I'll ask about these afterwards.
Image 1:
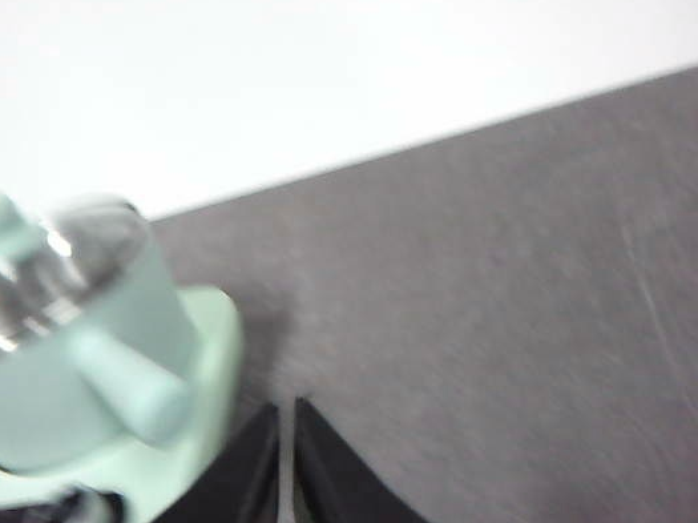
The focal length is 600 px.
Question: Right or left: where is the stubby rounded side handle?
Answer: left

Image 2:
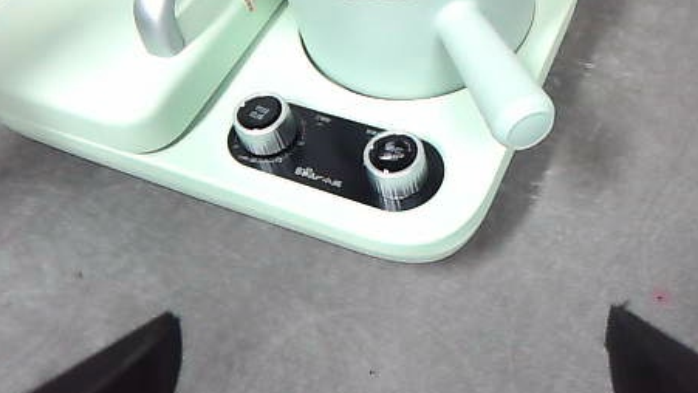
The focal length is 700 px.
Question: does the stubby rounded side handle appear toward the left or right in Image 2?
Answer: right

